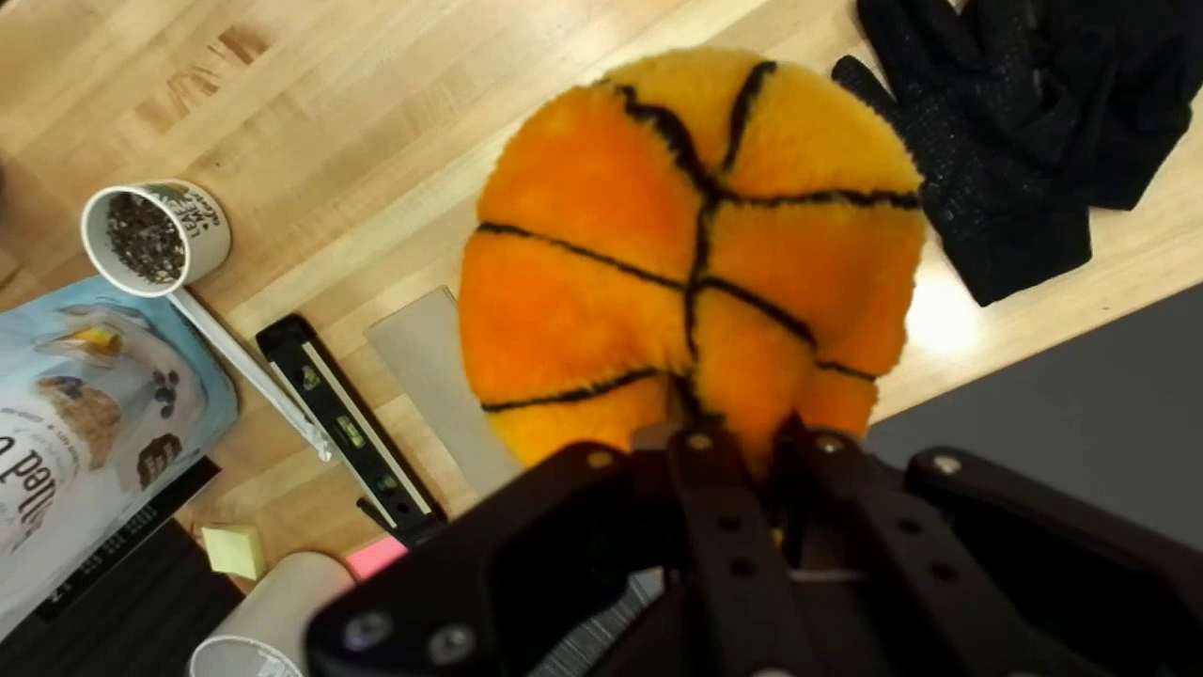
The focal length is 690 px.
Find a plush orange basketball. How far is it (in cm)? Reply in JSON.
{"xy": [691, 255], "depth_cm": 13.9}
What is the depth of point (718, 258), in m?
0.137
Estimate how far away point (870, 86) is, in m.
0.427
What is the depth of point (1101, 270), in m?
0.464
